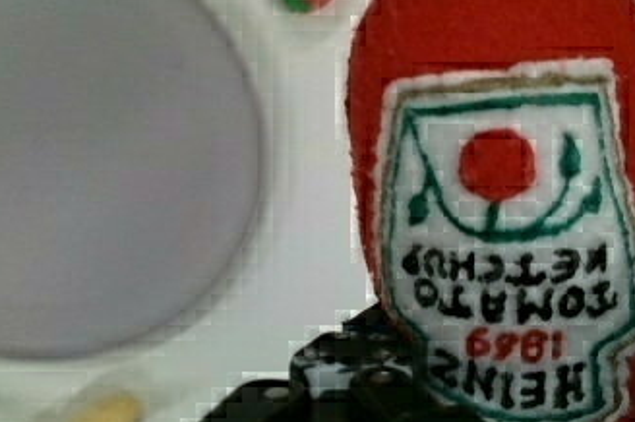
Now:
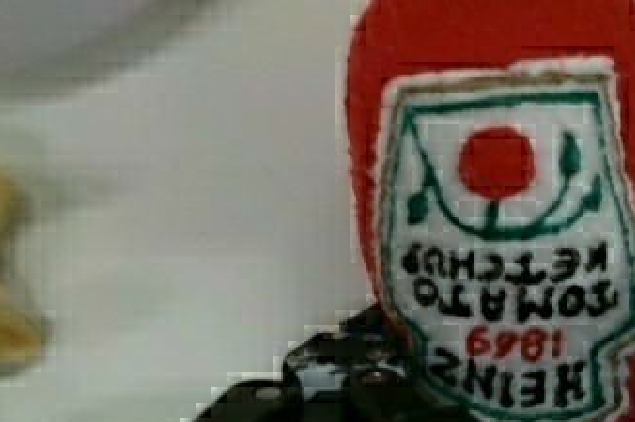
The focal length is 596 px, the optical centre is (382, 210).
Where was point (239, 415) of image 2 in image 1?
on the gripper
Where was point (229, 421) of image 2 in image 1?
on the gripper
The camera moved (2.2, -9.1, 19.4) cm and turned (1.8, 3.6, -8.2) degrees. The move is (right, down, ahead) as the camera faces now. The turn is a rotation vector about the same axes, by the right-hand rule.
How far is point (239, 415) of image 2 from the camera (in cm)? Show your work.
Match in image 1: it moves with the camera, so can't triangulate
Estimated depth ~ 9.8 cm
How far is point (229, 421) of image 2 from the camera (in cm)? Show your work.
Match in image 1: it moves with the camera, so can't triangulate
Estimated depth ~ 9.6 cm
